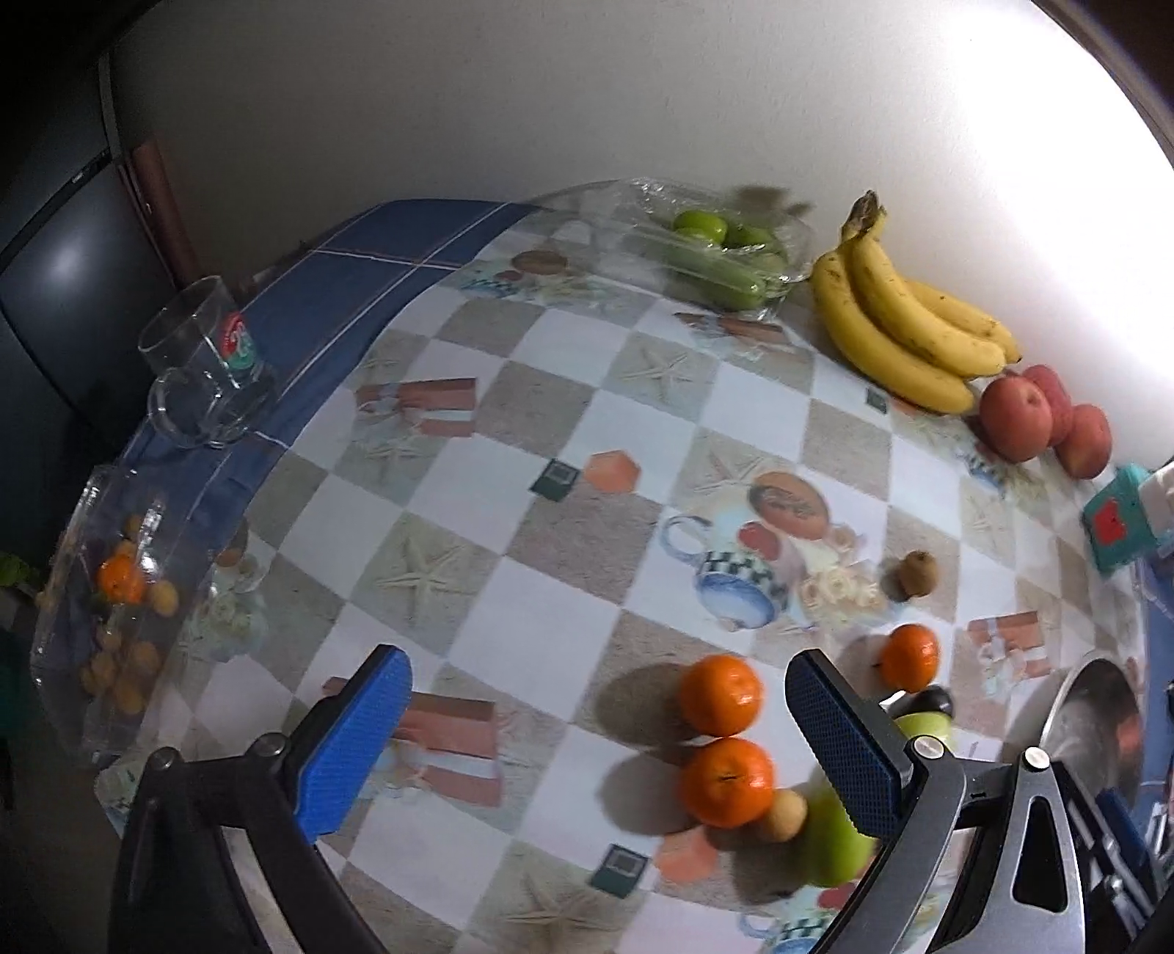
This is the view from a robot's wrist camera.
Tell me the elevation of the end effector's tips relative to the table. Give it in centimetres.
7.9 centimetres.
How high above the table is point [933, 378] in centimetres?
2.9 centimetres.
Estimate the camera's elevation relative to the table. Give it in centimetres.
21.1 centimetres.
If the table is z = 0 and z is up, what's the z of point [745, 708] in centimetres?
2.9 centimetres.
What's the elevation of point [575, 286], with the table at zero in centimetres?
0.0 centimetres.
